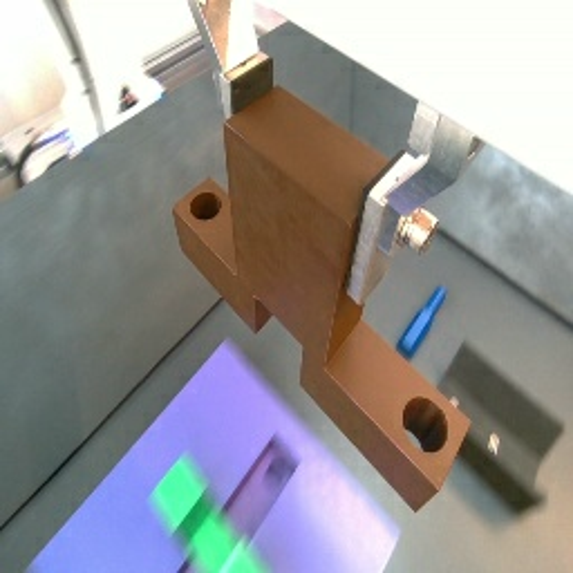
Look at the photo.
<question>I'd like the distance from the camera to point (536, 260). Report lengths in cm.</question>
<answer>49.3cm</answer>
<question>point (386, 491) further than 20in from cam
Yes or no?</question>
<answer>no</answer>
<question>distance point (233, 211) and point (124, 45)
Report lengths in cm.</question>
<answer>47.7cm</answer>
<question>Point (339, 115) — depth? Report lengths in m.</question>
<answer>0.611m</answer>
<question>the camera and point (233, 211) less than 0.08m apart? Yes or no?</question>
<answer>no</answer>
